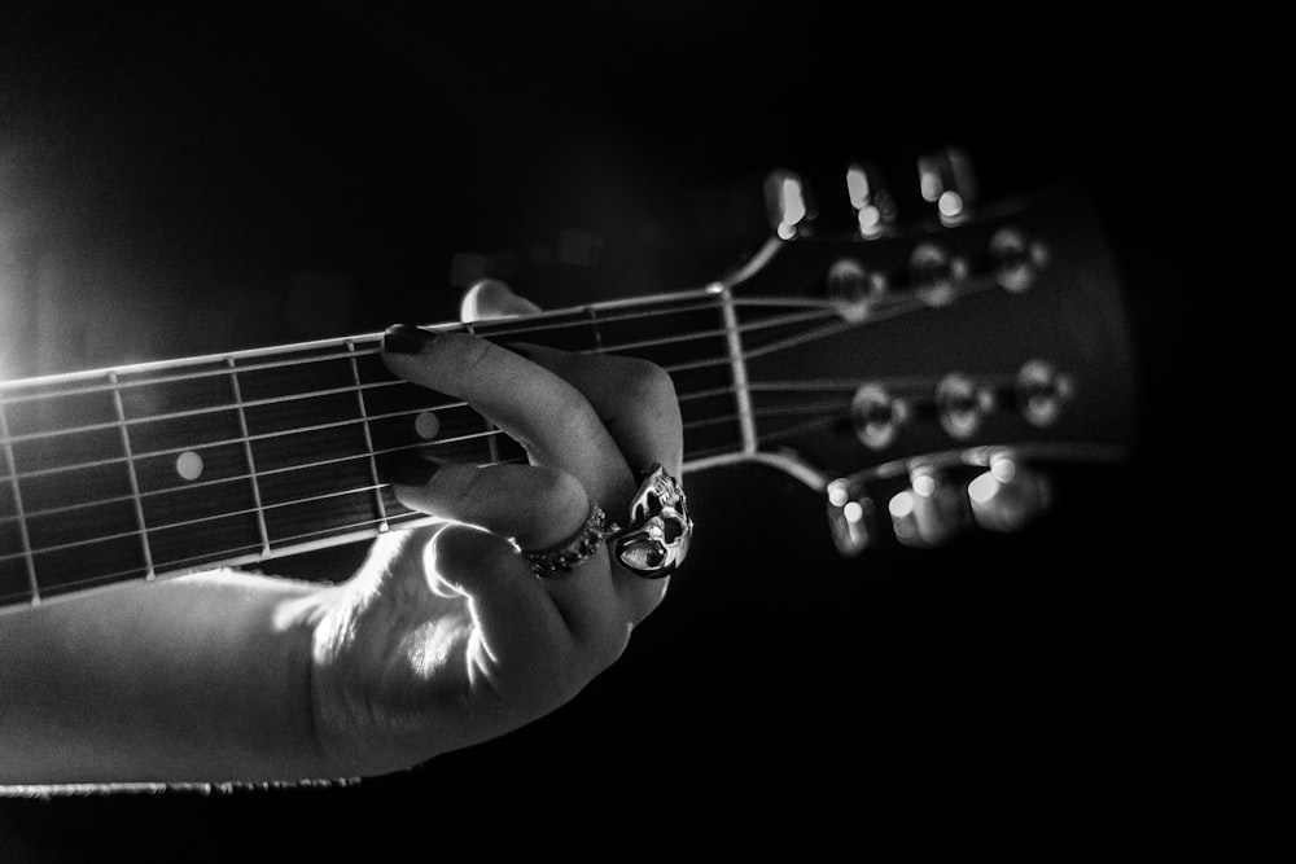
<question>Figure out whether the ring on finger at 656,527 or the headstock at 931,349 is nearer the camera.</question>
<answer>the ring on finger</answer>
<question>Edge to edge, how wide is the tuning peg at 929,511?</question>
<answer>approximately 0.02 m</answer>
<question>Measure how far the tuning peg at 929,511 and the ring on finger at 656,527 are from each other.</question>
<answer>approximately 0.12 m</answer>
